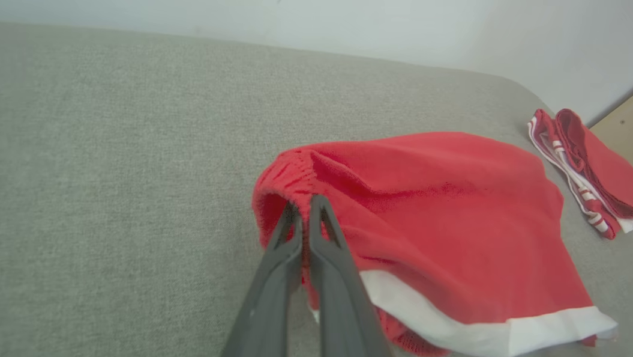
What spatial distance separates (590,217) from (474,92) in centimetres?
21.8

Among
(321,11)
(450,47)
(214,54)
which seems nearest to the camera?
(214,54)

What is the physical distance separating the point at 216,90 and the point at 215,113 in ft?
0.106

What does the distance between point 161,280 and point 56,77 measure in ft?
0.610

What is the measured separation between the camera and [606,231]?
0.314 meters

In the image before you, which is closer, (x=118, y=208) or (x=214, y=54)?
(x=118, y=208)

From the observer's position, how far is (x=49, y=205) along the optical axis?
0.152 m

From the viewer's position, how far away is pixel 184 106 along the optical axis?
0.230 metres

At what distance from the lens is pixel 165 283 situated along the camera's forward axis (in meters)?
0.149

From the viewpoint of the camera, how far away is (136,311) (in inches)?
5.43

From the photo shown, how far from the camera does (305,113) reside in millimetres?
274

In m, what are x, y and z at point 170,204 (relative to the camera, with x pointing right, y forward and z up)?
(-0.092, 0.175, -0.016)

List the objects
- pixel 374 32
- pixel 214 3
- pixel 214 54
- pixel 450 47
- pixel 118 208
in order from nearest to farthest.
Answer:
pixel 118 208, pixel 214 54, pixel 214 3, pixel 374 32, pixel 450 47

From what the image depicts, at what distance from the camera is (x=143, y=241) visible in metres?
0.158

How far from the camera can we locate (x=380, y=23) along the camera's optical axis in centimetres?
54.0

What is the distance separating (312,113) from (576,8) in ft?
2.500

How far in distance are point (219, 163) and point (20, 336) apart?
14.0 centimetres

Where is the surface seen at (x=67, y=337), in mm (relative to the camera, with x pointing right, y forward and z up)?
(-118, 122, -75)

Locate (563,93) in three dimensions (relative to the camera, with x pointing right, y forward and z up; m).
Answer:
(0.748, 0.902, 0.258)

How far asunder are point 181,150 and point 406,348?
0.197 m

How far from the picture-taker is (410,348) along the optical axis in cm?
16.8

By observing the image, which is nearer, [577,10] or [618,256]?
[618,256]

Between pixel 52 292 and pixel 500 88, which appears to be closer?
pixel 52 292
